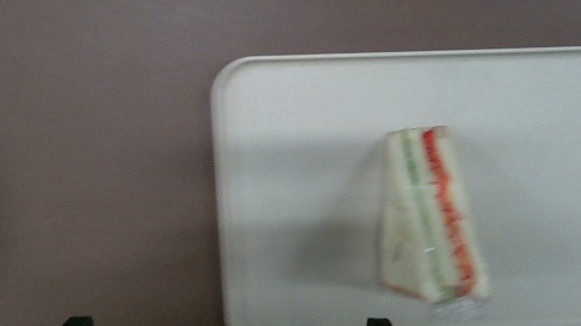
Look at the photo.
Q1. Do you see a sandwich anywhere?
A1. Yes

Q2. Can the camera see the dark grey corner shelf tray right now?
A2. No

Q3. Find a cream tray. Give the pixel, then the depth in inches.
A3. <289, 184>, 15.7 inches

